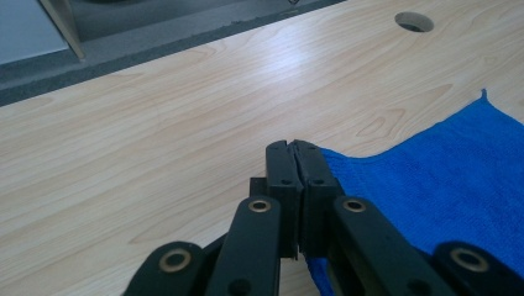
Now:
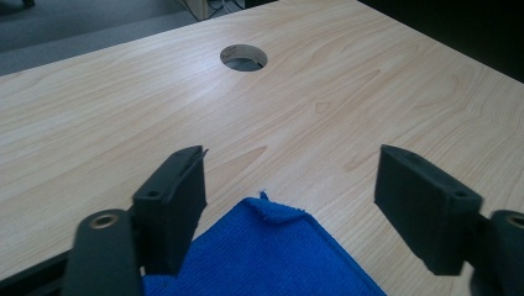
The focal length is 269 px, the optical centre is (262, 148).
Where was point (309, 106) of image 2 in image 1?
[479, 59]
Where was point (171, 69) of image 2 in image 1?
[362, 28]
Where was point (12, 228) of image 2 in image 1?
[308, 113]
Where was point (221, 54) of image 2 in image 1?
[395, 19]
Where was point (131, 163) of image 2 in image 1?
[361, 85]
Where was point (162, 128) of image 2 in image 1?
[372, 67]
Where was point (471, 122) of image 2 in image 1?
out of view
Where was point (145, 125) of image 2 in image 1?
[360, 63]
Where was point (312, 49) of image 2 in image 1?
[470, 16]
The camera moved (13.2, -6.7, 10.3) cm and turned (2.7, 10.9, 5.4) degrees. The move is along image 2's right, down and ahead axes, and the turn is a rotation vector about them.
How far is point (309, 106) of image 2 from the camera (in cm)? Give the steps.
In image 1: (479, 59)
Lens distortion: small
Corrected for the turn = (479, 59) rotated by (-2.7, -10.9, -5.4) degrees = (396, 67)
Disparity in x = 396 − 309 = 87 px
Pixels from centre = 396 − 262 = 134 px
Depth = (focal length × move right − pixels from centre × move ahead) ÷ disparity = (269 × 13.2 − 134 × 10.3) ÷ 87 = (3550.8 − 1380.2) ÷ 87 = 2170.6 ÷ 87 = 24.9 cm
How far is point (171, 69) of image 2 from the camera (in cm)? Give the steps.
In image 1: (362, 28)
Lens distortion: small
Corrected for the turn = (362, 28) rotated by (-2.7, -10.9, -5.4) degrees = (296, 42)
Disparity in x = 296 − 171 = 125 px
Pixels from centre = 296 − 262 = 34 px
Depth = (focal length × move right − pixels from centre × move ahead) ÷ disparity = (269 × 13.2 − 34 × 10.3) ÷ 125 = (3550.8 − 350.2) ÷ 125 = 3200.6 ÷ 125 = 25.6 cm
